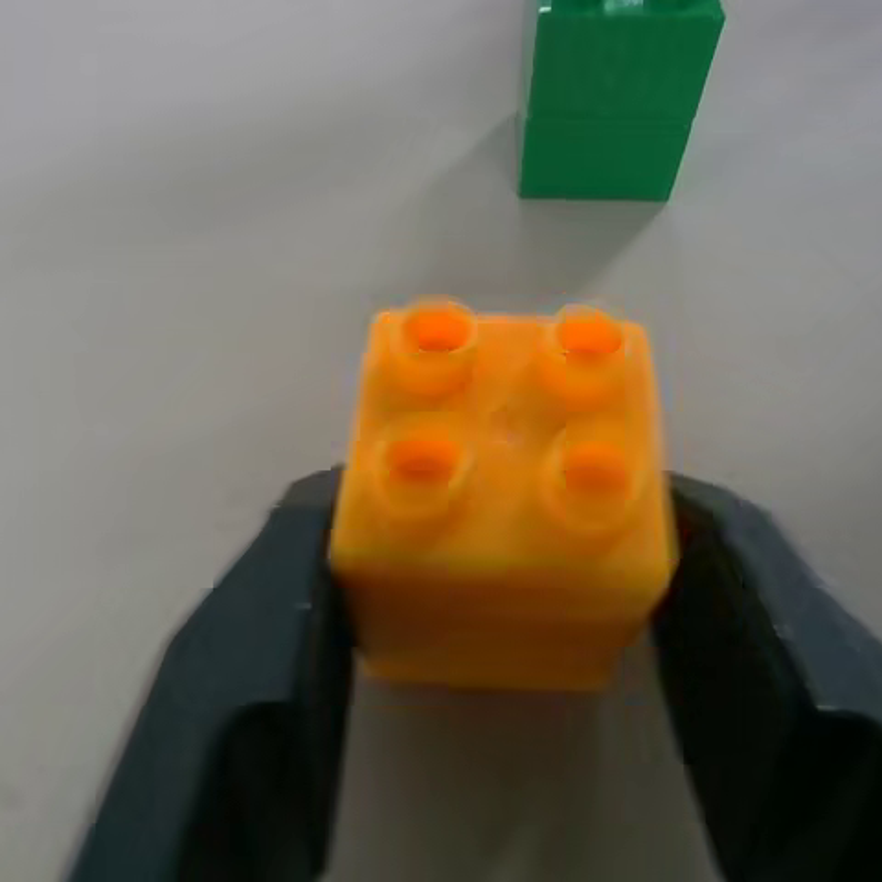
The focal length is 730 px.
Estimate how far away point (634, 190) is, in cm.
14.3
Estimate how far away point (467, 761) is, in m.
0.08
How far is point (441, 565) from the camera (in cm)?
6.9
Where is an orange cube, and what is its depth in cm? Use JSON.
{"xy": [504, 546], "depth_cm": 6.9}
